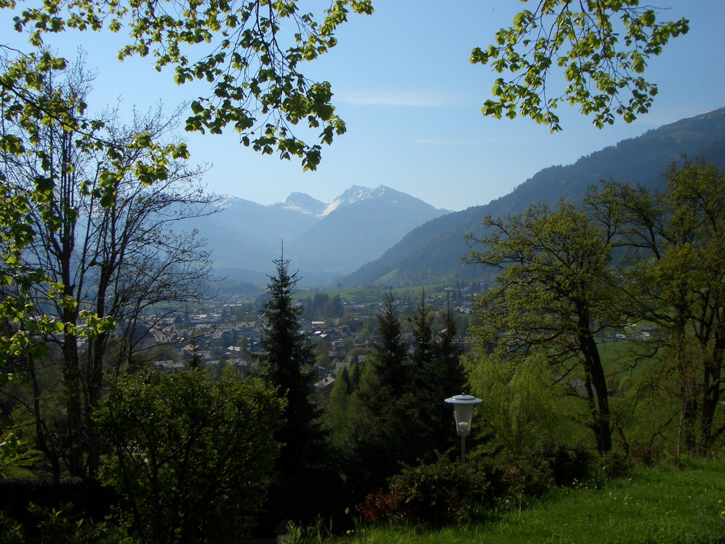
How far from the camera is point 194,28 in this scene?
540cm

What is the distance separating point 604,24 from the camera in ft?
16.8

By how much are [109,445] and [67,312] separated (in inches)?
237

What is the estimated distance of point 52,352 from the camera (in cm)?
1256

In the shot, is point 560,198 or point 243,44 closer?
point 243,44

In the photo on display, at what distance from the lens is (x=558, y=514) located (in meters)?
6.04

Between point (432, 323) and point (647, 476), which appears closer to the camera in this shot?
point (647, 476)

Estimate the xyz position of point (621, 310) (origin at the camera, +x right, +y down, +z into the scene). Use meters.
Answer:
(7.96, 1.19, 15.06)

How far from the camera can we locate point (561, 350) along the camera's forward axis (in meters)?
16.6

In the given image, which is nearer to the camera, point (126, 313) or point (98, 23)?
point (98, 23)

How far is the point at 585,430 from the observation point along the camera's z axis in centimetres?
2317

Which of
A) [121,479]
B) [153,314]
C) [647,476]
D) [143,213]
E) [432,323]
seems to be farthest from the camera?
[432,323]

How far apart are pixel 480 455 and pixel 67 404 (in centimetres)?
990

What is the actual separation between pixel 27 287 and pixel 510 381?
18.0m

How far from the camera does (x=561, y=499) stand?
22.3ft

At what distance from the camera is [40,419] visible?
1160 centimetres

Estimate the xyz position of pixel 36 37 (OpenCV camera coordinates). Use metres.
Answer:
(-3.84, -2.76, 5.58)

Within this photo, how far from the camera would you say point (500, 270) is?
693 inches

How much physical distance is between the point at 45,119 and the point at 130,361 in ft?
22.7

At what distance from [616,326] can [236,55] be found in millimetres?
15172

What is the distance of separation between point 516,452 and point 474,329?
14.9 ft

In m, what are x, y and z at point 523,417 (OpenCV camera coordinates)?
(6.11, 5.51, 18.59)

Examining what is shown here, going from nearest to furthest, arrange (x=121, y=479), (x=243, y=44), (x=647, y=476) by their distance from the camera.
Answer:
1. (x=243, y=44)
2. (x=121, y=479)
3. (x=647, y=476)
